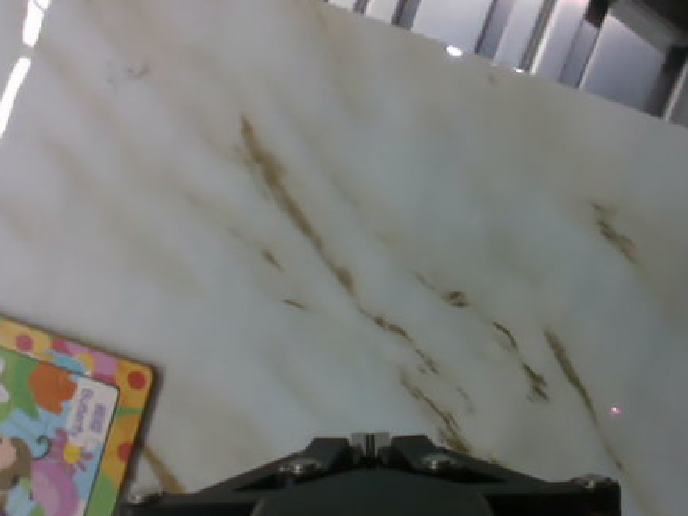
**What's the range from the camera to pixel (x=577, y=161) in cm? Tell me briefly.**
It's roughly 31.4 cm from the lens.

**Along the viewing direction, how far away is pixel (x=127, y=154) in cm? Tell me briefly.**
34.4 cm from the camera.

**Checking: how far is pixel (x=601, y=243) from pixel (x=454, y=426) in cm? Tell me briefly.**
My estimate is 10.9 cm.

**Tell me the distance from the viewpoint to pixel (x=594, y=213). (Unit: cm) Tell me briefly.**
Approximately 31.5 cm.

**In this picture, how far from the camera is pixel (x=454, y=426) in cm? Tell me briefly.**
Pixel (x=454, y=426) sits about 33.3 cm away.

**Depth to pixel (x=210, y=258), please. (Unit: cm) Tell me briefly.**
Somewhere near 34.2 cm.

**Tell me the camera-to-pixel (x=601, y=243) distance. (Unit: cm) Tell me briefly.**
Approximately 31.5 cm.

